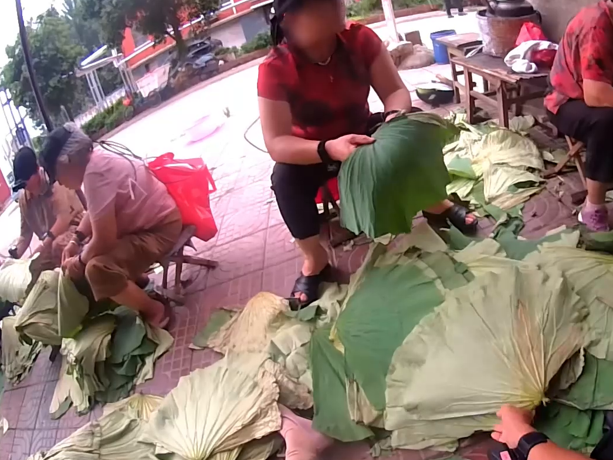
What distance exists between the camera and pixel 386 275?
105.0 cm

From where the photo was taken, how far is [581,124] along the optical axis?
0.830 m

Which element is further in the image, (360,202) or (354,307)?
(354,307)

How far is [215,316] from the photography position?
53.26 inches

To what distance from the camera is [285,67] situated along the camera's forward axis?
37.63 inches

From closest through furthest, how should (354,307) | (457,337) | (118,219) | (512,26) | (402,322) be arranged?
1. (457,337)
2. (402,322)
3. (354,307)
4. (118,219)
5. (512,26)

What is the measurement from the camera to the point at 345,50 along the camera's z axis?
98.1 centimetres

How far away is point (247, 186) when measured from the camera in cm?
226.1

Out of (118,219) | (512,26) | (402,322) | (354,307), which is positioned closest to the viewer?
(402,322)

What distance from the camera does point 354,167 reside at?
821mm

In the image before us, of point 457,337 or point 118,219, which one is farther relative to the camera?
point 118,219

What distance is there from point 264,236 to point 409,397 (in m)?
1.086

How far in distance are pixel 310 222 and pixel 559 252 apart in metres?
0.739

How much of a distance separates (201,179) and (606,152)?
1.517 m

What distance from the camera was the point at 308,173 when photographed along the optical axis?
1.013 metres

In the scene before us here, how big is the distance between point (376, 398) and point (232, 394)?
43.4 cm

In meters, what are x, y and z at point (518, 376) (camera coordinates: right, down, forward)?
(0.429, 0.323, 0.624)

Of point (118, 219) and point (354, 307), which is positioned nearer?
point (354, 307)

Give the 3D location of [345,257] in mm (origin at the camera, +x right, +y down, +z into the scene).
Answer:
(146, 103, 1341)

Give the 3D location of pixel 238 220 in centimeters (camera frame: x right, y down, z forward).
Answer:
(-36.2, -4.8, 188.9)

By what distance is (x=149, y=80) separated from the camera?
6.938m

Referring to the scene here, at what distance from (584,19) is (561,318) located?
0.931 meters

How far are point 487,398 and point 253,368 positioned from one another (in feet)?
2.167
